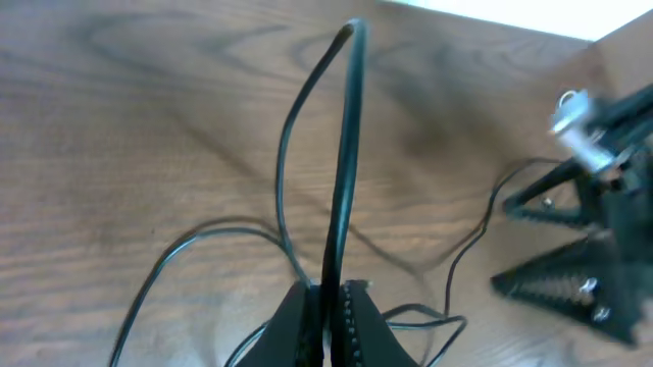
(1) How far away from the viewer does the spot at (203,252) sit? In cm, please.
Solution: 28.7 centimetres
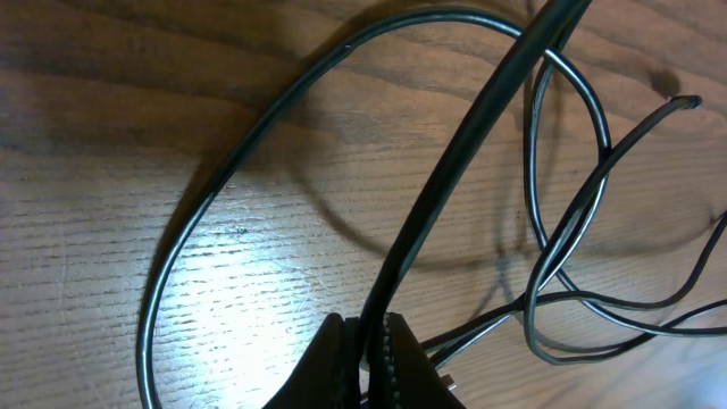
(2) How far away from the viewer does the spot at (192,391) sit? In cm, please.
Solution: 13.4 centimetres
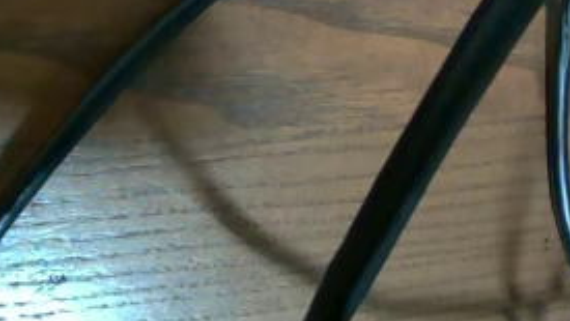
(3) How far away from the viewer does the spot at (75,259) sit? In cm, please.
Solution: 12.6 centimetres
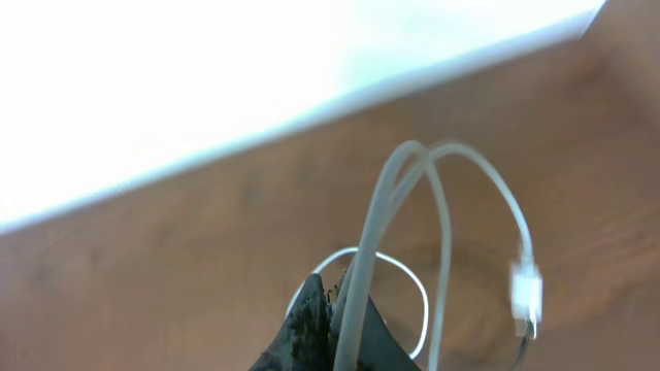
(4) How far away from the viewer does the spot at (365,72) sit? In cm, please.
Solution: 47.4 centimetres
